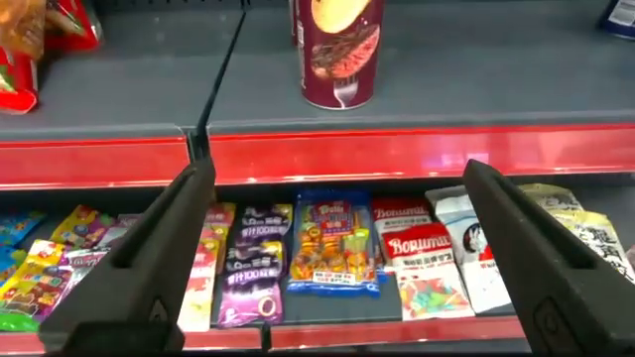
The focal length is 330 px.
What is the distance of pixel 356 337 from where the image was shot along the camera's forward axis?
566 mm

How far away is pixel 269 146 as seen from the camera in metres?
0.26

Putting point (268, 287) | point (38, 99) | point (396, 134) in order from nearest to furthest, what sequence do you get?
point (396, 134)
point (38, 99)
point (268, 287)

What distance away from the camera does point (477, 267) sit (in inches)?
23.15

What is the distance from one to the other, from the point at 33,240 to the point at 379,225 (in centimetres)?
75.9

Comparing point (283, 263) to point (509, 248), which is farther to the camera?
point (283, 263)

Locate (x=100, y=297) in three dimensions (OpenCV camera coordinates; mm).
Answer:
(-47, 24, 70)

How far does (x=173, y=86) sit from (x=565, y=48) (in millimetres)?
409

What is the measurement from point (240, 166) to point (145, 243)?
0.580ft

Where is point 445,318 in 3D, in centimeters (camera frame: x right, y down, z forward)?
(22.6, 23.1, 56.0)

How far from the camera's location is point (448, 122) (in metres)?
0.26

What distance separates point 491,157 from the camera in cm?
25.9

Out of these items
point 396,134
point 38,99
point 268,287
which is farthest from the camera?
point 268,287

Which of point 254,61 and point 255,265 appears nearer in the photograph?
point 254,61

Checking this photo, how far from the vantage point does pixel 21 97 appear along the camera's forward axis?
0.29 m

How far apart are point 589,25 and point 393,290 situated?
47.3 cm

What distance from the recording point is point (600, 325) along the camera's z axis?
0.07 metres

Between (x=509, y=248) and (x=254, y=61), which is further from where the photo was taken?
(x=254, y=61)

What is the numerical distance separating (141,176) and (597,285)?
0.29m

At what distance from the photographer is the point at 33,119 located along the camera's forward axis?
27.9cm

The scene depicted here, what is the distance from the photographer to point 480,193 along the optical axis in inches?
4.49

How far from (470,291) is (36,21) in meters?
0.72

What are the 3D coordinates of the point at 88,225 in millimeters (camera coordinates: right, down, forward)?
(-488, 87, 698)
